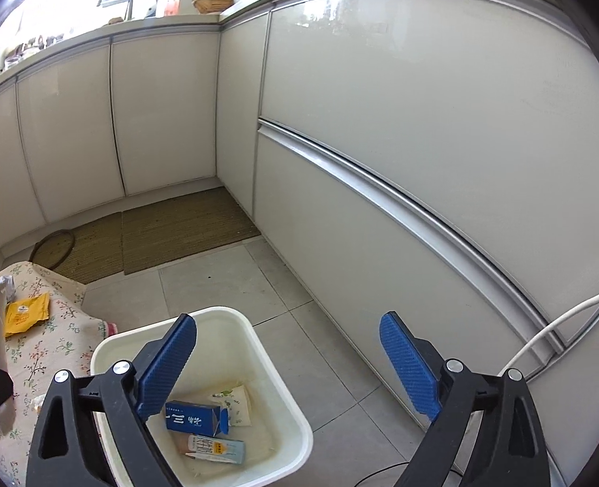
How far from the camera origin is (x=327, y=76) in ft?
1.08

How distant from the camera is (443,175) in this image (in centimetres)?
23.6

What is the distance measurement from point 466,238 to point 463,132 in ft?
0.38

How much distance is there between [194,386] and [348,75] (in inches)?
22.98

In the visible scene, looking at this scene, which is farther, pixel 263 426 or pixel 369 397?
pixel 369 397

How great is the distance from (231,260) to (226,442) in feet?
1.72

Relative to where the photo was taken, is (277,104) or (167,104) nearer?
(277,104)

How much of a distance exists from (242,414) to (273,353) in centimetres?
17.6

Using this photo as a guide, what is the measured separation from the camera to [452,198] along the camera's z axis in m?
0.23

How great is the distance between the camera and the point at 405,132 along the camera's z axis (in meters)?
0.26

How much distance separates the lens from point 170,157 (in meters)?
0.81

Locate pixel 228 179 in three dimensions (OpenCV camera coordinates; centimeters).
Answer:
(-26.2, -23.8, 85.7)

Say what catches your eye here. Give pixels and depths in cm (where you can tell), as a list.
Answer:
- tiled floor (333, 365): 51.2 cm
- pale packet (236, 404): 36.8 cm
- light blue carton (214, 450): 28.2 cm
- small blue carton (194, 418): 31.6 cm
- white bin (230, 358): 34.0 cm
- white cable (550, 329)

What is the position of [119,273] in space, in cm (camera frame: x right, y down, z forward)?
(-55.8, 9.1, 60.2)

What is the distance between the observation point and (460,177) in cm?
21.9

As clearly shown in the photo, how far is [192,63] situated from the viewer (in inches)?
24.50

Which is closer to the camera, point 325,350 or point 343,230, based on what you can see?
point 343,230

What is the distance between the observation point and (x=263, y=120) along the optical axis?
1.738 feet
